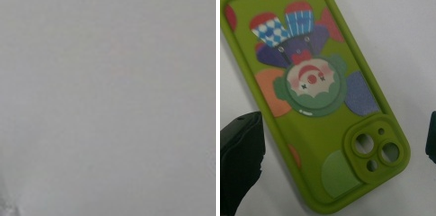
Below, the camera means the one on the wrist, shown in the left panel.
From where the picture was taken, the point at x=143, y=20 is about 29 centimeters away.
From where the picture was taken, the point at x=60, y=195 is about 19 centimeters away.
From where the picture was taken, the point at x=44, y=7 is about 31 centimeters away.
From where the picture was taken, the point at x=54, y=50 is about 27 centimeters away.
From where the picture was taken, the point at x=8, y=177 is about 20 centimeters away.
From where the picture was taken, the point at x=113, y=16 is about 30 centimeters away.
